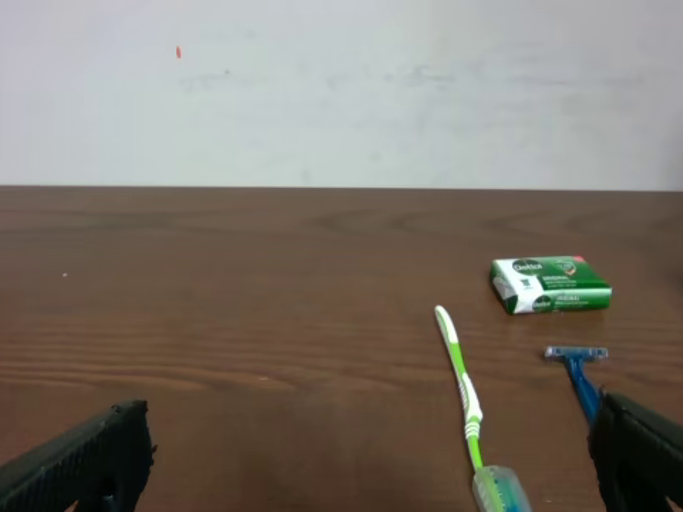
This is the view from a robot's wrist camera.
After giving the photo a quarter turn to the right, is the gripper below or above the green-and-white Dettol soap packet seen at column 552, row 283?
above
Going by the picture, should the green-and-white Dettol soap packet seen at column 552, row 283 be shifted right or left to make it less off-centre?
left
